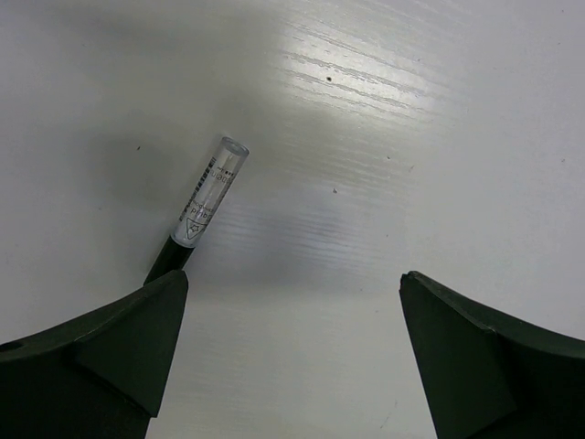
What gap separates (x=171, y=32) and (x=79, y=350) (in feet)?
0.427

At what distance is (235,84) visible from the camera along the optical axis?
160 mm

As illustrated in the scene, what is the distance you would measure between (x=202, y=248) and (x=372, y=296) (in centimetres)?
10.5

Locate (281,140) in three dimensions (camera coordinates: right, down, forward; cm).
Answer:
(-0.9, -4.0, 17.3)

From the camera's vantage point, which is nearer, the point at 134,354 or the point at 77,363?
the point at 77,363

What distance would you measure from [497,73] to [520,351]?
0.150m

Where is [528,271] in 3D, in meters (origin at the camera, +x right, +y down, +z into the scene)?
(0.145, 0.030, 0.225)

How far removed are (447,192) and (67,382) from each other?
18.4cm

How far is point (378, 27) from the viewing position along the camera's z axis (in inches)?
6.20

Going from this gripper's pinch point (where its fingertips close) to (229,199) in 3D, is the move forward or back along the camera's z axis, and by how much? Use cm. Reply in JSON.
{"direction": "forward", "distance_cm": 3.3}

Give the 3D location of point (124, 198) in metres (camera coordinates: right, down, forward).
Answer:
(-0.086, -0.012, 0.176)

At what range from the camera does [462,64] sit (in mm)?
168

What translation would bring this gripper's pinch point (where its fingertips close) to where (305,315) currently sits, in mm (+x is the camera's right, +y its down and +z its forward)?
(7, 34, 70)

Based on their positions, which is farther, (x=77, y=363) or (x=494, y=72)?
(x=494, y=72)

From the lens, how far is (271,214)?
0.188m

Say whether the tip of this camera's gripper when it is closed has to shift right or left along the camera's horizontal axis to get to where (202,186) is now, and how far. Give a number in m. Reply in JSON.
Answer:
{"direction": "left", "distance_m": 0.043}

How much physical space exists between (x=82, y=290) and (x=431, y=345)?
0.179 meters

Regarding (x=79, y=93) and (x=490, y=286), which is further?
(x=490, y=286)

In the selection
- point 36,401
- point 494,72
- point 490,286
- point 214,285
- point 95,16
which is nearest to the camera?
point 36,401

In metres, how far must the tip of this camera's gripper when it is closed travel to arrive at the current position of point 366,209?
0.066

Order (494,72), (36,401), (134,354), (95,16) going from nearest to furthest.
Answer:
(36,401)
(134,354)
(95,16)
(494,72)

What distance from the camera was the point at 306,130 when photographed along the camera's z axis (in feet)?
0.566

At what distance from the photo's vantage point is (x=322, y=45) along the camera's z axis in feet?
0.518

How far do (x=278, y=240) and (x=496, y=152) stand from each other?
12.5 centimetres

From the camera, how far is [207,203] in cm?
17.0

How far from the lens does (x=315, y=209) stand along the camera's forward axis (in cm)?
19.0

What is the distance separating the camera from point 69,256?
185 mm
